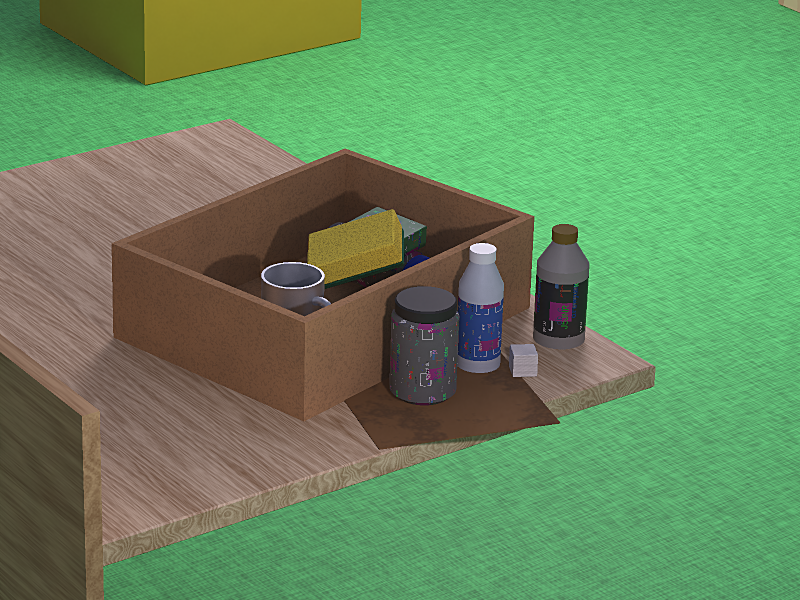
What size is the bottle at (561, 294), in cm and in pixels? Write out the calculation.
True span ≈ 14.7 cm
Edges: (558, 348), (565, 224)
Span in pixels = √((565 - 558)² + (348 - 224)²) = 124 px
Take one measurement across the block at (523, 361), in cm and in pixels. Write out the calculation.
True span ≈ 3.6 cm
Edges: (523, 344), (523, 376)
Span in pixels = 376 - 344 = 32 px
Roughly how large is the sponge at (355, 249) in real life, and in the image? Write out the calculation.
True span ≈ 11.2 cm
Edges: (310, 263), (403, 235)
Span in pixels = √((403 - 310)² + (263 - 235)²) = 97 px
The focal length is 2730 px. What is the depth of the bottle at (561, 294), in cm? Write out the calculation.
Distance from the camera = focal length · true span / span in pixels = 2730 · 14.7 / 124 = 323.6 cm
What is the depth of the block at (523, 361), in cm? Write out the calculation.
Distance from the camera = focal length · true span / span in pixels = 2730 · 3.6 / 32 = 307.1 cm
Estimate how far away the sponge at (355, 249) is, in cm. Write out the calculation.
Distance from the camera = focal length · true span / span in pixels = 2730 · 11.2 / 97 = 315.2 cm
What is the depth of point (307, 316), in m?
2.958
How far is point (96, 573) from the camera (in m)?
2.744
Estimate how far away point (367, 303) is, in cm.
301.9
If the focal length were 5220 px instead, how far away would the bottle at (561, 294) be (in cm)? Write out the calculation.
Distance from the camera = focal length · true span / span in pixels = 5220 · 14.7 / 124 = 618.8 cm
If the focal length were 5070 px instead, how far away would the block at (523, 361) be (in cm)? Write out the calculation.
Distance from the camera = focal length · true span / span in pixels = 5070 · 3.6 / 32 = 570.4 cm
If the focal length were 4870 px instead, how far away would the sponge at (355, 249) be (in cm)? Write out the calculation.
Distance from the camera = focal length · true span / span in pixels = 4870 · 11.2 / 97 = 562.3 cm
